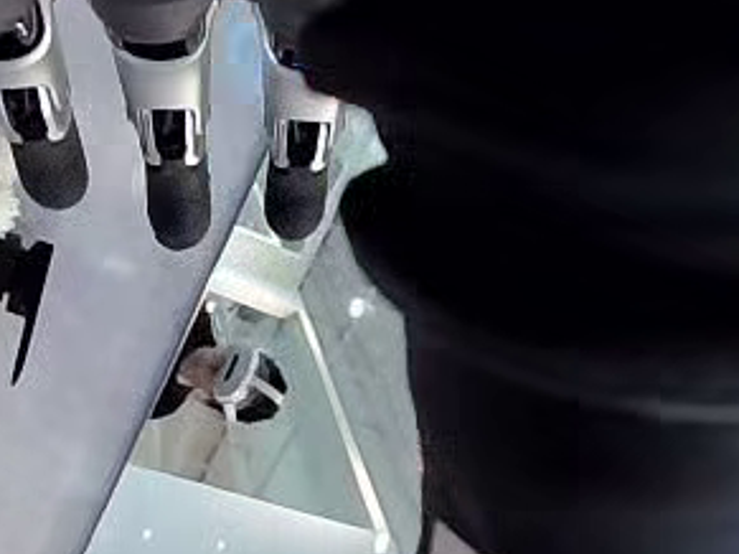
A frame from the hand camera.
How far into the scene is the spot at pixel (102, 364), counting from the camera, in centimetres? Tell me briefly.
From the viewpoint of this photo, the spot at pixel (102, 364) is 64.9 centimetres away.
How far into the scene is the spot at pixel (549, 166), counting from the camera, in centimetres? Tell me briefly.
From the viewpoint of this photo, the spot at pixel (549, 166) is 6.3 centimetres away.
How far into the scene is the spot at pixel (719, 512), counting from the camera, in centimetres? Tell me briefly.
From the viewpoint of this photo, the spot at pixel (719, 512) is 10.2 centimetres away.
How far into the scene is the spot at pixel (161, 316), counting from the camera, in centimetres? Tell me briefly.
From the viewpoint of this photo, the spot at pixel (161, 316) is 64.7 centimetres away.
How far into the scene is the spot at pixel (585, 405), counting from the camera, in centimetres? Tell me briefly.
From the viewpoint of this photo, the spot at pixel (585, 405) is 8.5 centimetres away.
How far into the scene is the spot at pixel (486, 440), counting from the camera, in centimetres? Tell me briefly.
From the viewpoint of this photo, the spot at pixel (486, 440) is 9.9 centimetres away.
